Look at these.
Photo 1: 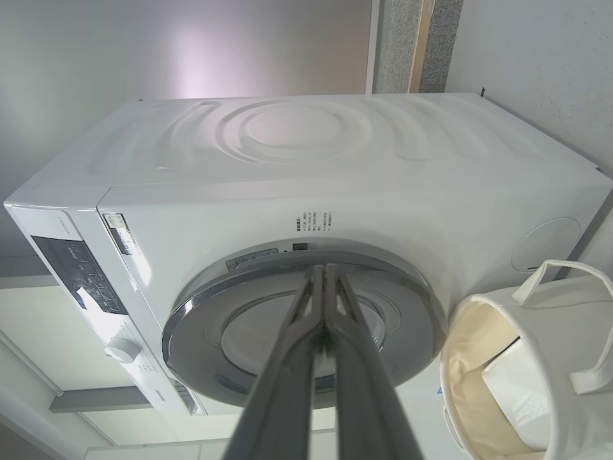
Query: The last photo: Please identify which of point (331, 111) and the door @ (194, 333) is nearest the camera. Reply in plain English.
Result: The door @ (194, 333) is nearer the lens.
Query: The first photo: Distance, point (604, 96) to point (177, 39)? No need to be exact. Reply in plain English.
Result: About 1.21m.
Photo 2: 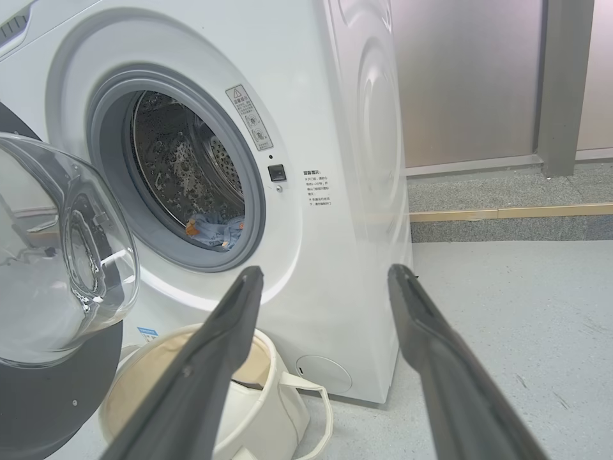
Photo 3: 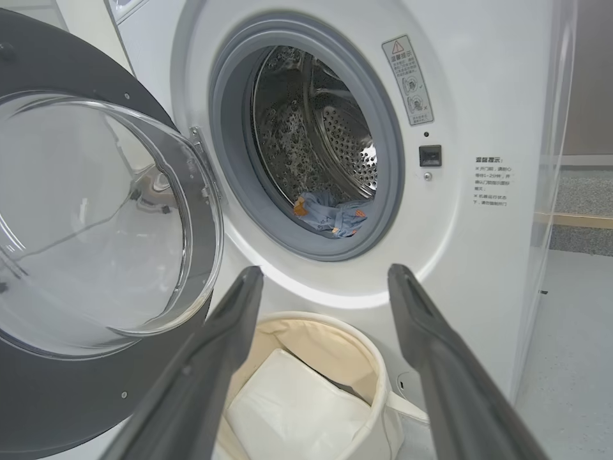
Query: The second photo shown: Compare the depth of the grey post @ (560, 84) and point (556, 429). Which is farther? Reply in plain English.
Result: The grey post @ (560, 84), it's more distant.
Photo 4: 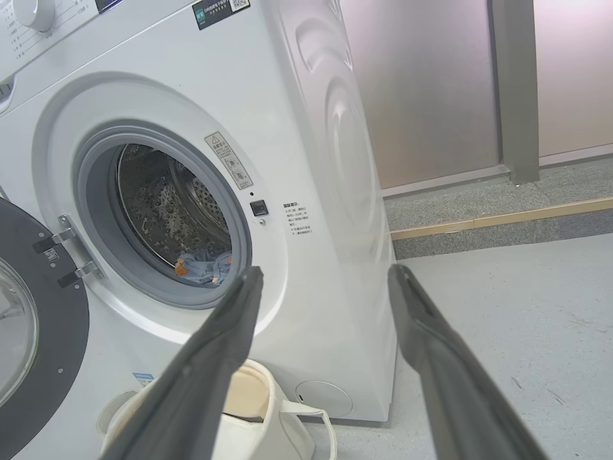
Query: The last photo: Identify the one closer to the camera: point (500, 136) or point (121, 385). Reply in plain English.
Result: Point (121, 385), by the look of it.
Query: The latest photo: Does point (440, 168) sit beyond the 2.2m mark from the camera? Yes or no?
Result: no
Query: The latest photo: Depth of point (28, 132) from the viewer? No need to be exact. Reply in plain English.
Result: Maybe 0.53m.
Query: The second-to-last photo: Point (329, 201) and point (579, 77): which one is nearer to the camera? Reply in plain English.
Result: point (329, 201)
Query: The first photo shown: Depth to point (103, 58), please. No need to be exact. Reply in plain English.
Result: Close to 1.11m.
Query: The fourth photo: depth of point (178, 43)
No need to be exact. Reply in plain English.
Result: Around 0.39m.
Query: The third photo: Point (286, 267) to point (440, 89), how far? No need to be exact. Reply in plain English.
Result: The distance is about 0.41m.
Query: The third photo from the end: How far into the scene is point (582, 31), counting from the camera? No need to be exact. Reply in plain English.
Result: About 0.84m from the camera.
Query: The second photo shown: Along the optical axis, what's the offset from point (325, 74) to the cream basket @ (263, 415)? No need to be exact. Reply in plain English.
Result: Roughly 0.10m farther from the camera.
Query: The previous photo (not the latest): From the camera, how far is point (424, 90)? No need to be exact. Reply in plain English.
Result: Depth: 0.30m.
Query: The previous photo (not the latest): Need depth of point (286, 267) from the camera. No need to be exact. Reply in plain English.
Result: About 0.60m.
